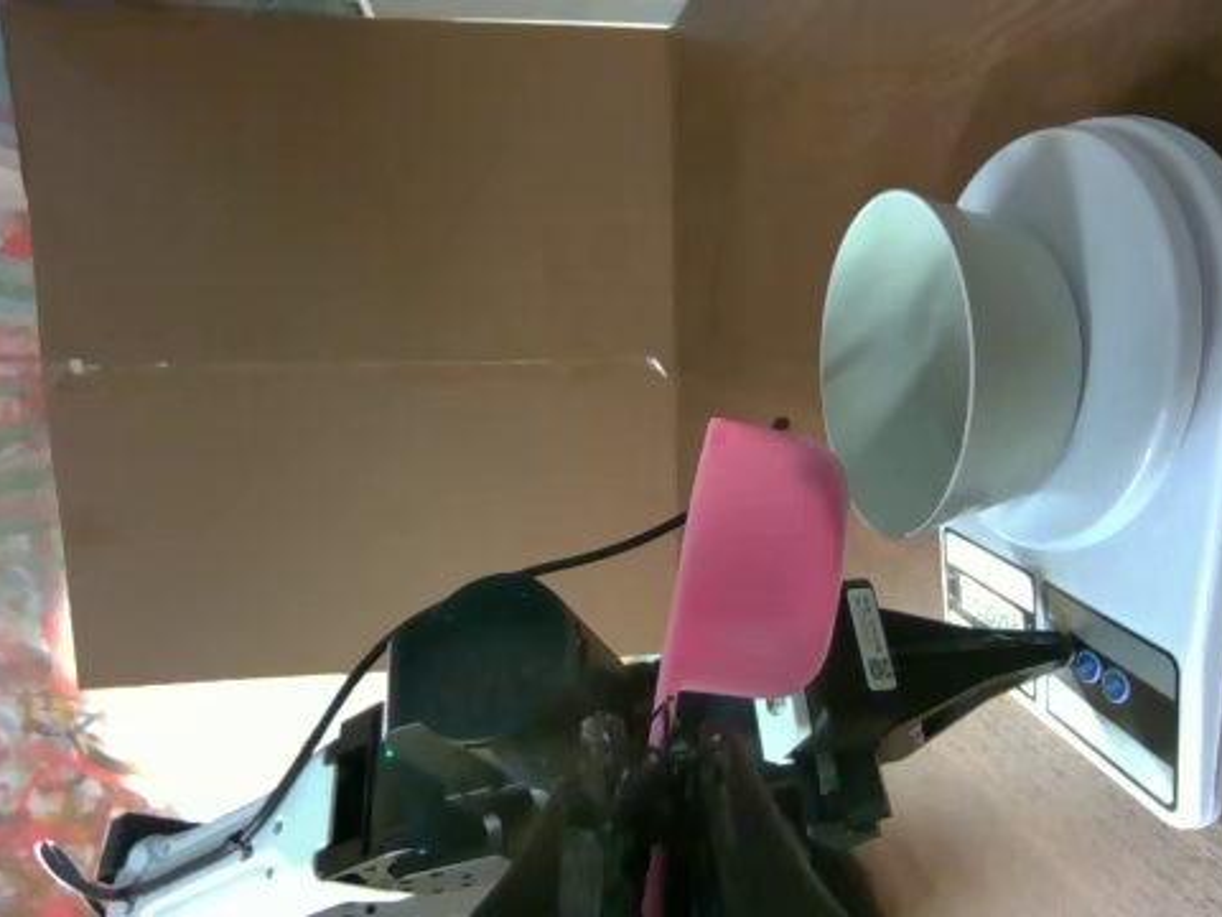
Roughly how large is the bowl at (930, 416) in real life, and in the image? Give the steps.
Real span ≈ 9.7 cm
Edge pixels: (952, 205), (952, 518)
Span in pixels = 518 − 205 = 313 px
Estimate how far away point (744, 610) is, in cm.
20.8
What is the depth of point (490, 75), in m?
1.01
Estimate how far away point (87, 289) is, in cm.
95.8
